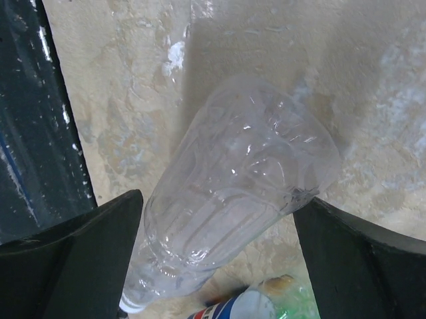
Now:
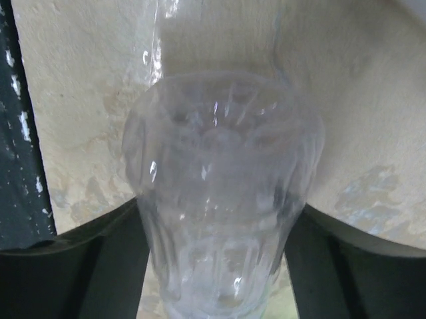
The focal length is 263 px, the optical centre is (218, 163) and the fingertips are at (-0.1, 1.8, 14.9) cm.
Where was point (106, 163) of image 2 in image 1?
[120, 76]
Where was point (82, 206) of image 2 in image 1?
[107, 137]
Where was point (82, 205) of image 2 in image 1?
[106, 136]
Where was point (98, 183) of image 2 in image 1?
[116, 104]
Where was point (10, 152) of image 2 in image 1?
[38, 79]
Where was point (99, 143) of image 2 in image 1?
[110, 52]
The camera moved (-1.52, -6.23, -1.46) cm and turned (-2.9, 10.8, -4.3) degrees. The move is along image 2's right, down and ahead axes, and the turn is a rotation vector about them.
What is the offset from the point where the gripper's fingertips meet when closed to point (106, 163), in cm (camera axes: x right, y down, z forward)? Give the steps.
Match in image 1: (120, 76)
Lens distortion: small
With the camera's turn undone = (120, 76) rotated by (2.9, -10.8, 4.3) degrees = (64, 42)
Parallax in y = 42 - 163 = -121 px
Pixels from centre = 42 - 163 = -121 px
Depth = (focal length * move down - pixels from centre * move ahead) / parallax = (263 * (-6.23) - (-121) * (-1.46)) / (-121) = (-1638.49 - 176.66) / (-121) = -1815.15 / (-121) = 15.0 cm
Right of the camera = (x - centre x) * depth / focal length = (106 - 218) * 15.0 / 263 = -6.4 cm
Down from the camera = (y - centre y) * depth / focal length = (163 - 163) * 15.0 / 263 = 0.0 cm
Offset = (right, down, depth) - fingertips = (-6.4, 0.0, 15.0) - (-0.1, 1.8, 14.9) = (-6.3, -1.8, 0.1) cm
If I closed now, would that point be between the fingertips? no
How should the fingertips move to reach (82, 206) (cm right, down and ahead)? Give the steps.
Match in image 1: (107, 137)
Lens distortion: small
With the camera's turn undone = (107, 137) rotated by (2.9, -10.8, 4.3) degrees = (45, 109)
Parallax in y = 109 - 206 = -97 px
Pixels from centre = 109 - 163 = -54 px
Depth = (focal length * move down - pixels from centre * move ahead) / parallax = (263 * (-6.23) - (-54) * (-1.46)) / (-97) = (-1638.49 - 78.84) / (-97) = -1717.33 / (-97) = 17.7 cm
Right of the camera = (x - centre x) * depth / focal length = (82 - 218) * 17.7 / 263 = -9.2 cm
Down from the camera = (y - centre y) * depth / focal length = (206 - 163) * 17.7 / 263 = 2.9 cm
Offset = (right, down, depth) - fingertips = (-9.2, 2.9, 17.7) - (-0.1, 1.8, 14.9) = (-9.1, 1.1, 2.8) cm
If I closed now, would that point be between the fingertips? no
